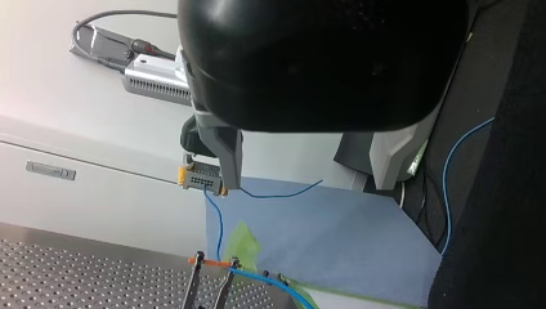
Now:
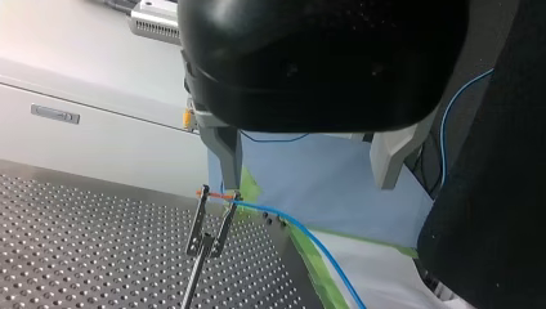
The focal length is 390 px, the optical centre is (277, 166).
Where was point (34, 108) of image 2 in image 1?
[29, 165]
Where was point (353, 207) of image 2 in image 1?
[358, 264]
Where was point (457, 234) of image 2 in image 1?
[471, 293]
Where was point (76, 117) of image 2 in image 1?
[72, 174]
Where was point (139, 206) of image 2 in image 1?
[131, 269]
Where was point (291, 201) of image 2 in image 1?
[293, 258]
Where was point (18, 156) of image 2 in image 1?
[11, 214]
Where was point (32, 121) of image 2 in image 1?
[28, 178]
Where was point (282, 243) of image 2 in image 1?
[283, 306]
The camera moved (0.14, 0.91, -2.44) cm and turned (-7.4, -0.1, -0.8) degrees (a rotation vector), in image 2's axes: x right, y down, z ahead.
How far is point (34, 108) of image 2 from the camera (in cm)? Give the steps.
Same point in image 1: (29, 165)
Lens distortion: small
Without the rotation = (29, 165) rotated by (7.4, 0.1, 0.8) degrees = (28, 111)
Disparity in x = 28 - 34 = -6 px, too small to triangulate
Estimated depth ≈ 103.5 cm
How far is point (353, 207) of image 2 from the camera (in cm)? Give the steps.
Same point in image 1: (358, 264)
Lens distortion: small
Without the rotation = (358, 264) rotated by (7.4, 0.1, 0.8) degrees = (356, 213)
Disparity in y = 213 - 207 = 6 px, too small to triangulate
Estimated depth ≈ 100.8 cm
